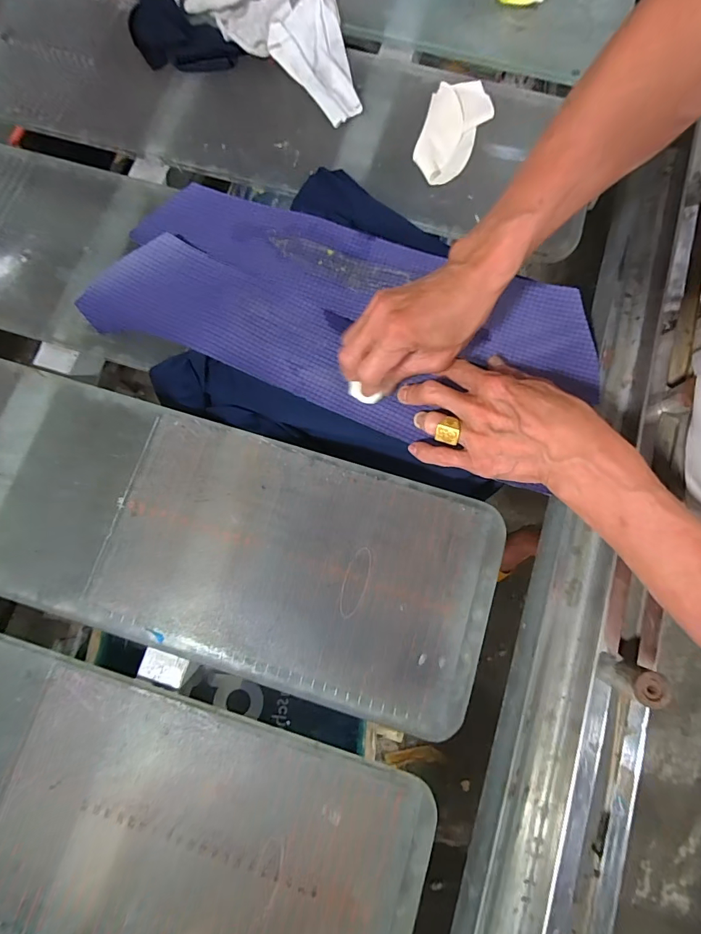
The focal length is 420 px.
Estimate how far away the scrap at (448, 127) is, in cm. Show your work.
Opposite edges: (480, 81), (424, 179)
True size ≈ 11.5 cm
Size in pixels = √((480 - 424)² + (179 - 81)²) = 113 px
Distance = focal length · true size / size in pixels = 420 · 11.5 / 113 = 42.7 cm
